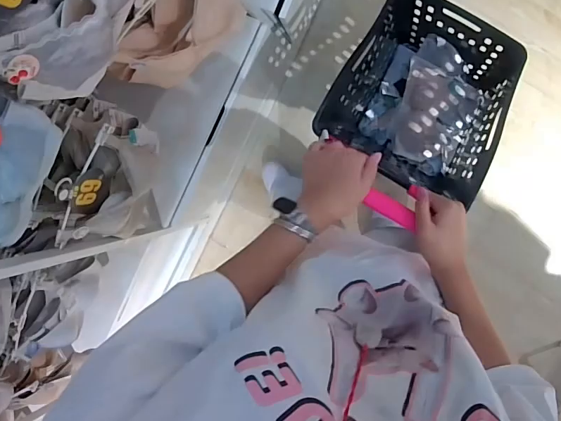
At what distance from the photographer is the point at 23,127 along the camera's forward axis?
54.4 cm

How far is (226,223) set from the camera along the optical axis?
161.3 cm

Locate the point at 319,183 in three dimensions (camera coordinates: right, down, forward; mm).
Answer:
(48, -33, 533)

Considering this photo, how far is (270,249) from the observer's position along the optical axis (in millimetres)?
514

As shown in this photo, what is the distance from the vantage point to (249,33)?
101.7 cm

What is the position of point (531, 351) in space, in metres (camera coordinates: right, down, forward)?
(0.907, 0.486, 1.282)

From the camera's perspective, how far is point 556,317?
1286 millimetres

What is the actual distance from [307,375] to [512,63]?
3.185ft

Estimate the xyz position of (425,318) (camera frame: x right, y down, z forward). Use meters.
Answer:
(0.132, 0.094, 0.361)

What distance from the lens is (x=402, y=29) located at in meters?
1.141

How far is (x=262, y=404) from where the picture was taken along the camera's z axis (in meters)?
0.261

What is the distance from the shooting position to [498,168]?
1.326m

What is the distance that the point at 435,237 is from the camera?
52.4 centimetres
